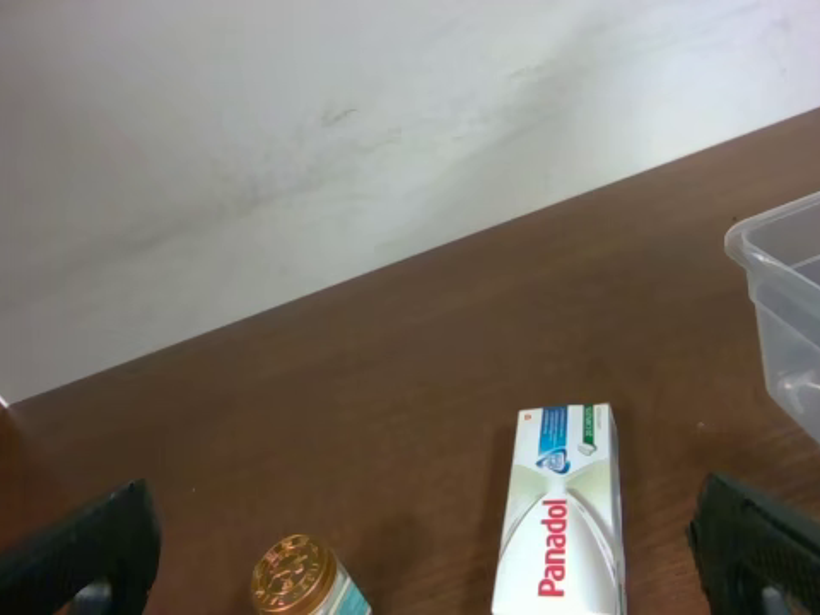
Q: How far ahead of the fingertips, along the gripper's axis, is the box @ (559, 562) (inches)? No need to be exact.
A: Approximately 4 in.
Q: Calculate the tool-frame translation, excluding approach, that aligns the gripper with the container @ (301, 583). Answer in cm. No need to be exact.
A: Shift 5 cm left and 13 cm down.
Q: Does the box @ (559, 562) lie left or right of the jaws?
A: Right for the box @ (559, 562).
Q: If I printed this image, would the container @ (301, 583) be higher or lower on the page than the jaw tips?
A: The container @ (301, 583) is lower in the image.
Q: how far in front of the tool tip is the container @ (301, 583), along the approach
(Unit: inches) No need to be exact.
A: 3 in forward.
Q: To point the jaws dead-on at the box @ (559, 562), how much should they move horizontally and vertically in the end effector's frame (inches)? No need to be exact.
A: Shift 2 in right and 5 in down.
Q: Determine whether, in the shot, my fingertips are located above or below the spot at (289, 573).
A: In the shot, the fingertips are above the spot at (289, 573).
